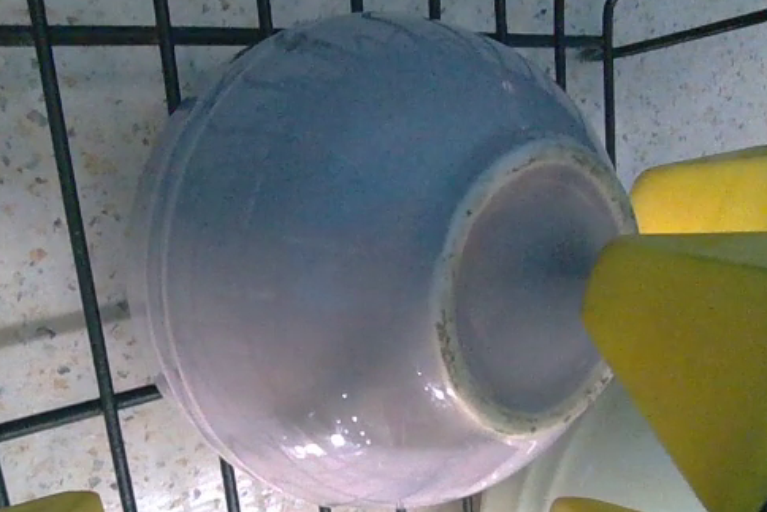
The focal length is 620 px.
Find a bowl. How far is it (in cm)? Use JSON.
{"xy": [376, 216], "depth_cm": 9.6}
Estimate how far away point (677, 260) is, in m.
0.08
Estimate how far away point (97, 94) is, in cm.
15.2
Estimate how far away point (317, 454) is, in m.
0.11
